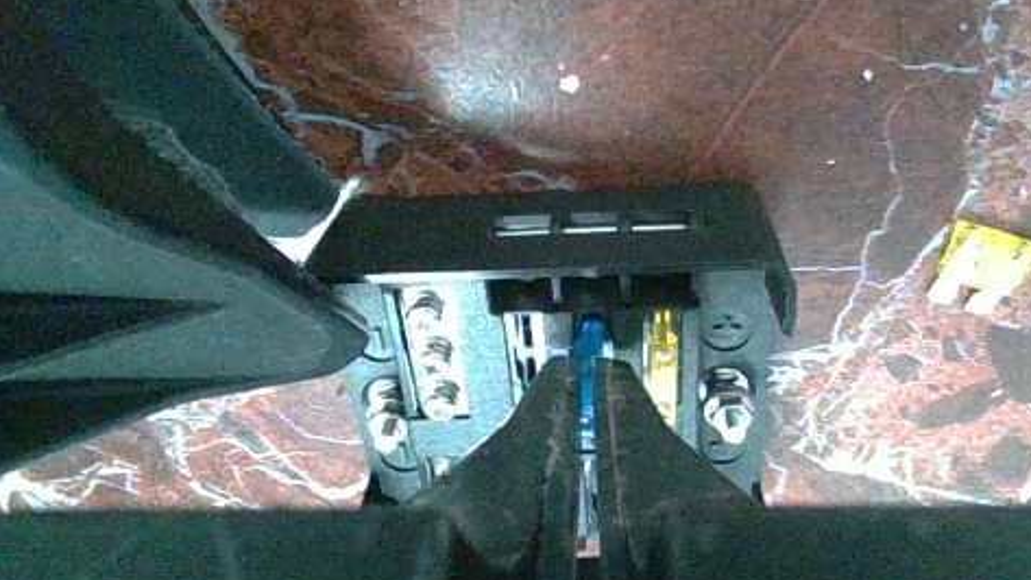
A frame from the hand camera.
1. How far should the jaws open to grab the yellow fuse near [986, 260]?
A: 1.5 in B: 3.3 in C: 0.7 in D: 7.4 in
C
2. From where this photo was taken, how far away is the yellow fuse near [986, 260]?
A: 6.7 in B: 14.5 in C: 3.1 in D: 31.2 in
A
